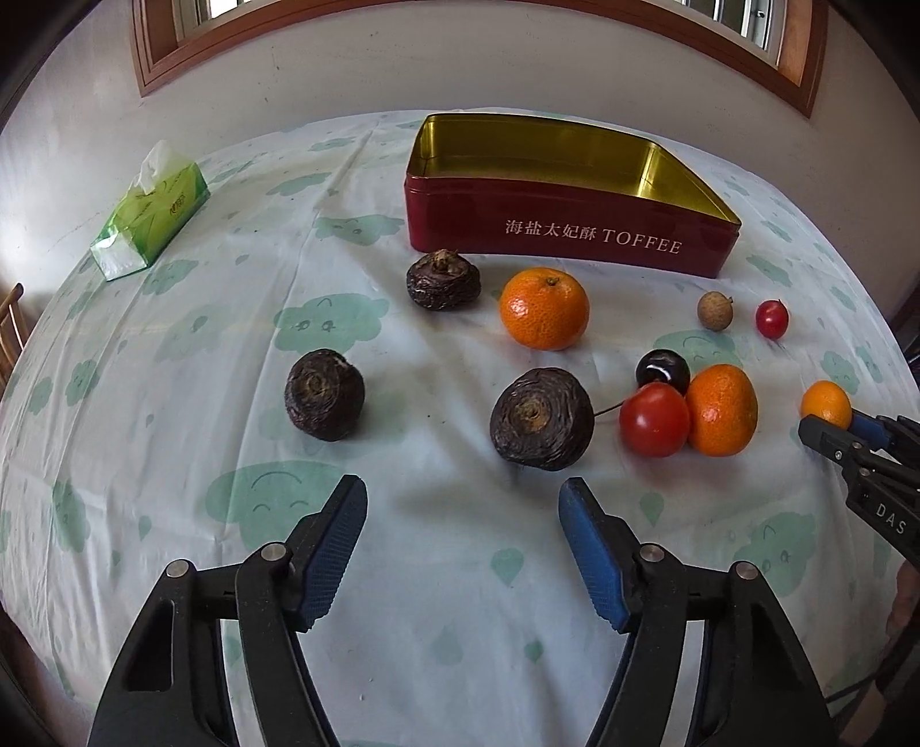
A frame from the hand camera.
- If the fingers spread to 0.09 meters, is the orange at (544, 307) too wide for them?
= No.
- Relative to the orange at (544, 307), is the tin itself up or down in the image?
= up
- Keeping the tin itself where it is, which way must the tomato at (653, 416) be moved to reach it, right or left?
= left
